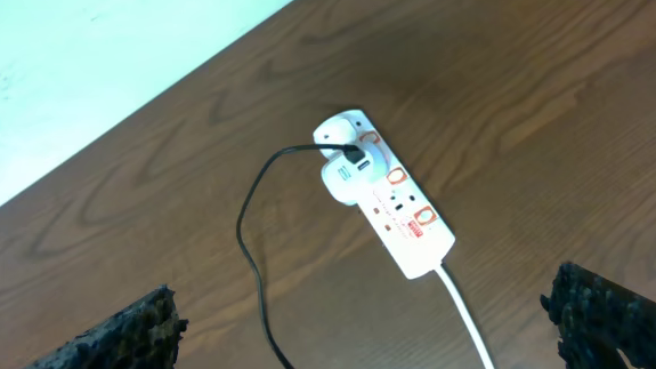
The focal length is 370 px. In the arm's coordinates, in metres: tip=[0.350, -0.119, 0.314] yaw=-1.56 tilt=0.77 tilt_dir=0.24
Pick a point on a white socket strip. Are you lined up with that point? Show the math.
White socket strip: at (412, 229)
Spot straight below the gripper: (418, 300)
Offset right in the picture ≈ -0.001 m
Offset up in the picture ≈ 0.072 m
Picture right, in the arm's axes = (cos(yaw), sin(yaw)) = (cos(-1.56), sin(-1.56)) = (0.011, -1.000)
Picture up, in the arm's axes = (-sin(yaw), cos(yaw)) = (1.000, 0.011)
Move = offset right · picture right + offset up · picture up = -0.001 · (0.011, -1.000) + 0.072 · (1.000, 0.011) = (0.072, 0.002) m
Target = tip + move = (0.350, -0.119) + (0.072, 0.002) = (0.422, -0.117) m
Length of the move = √(0.072² + 0.002²) = 0.072 m
Lined up (within 0.02 m)? 0.072 ≥ 0.02, so no
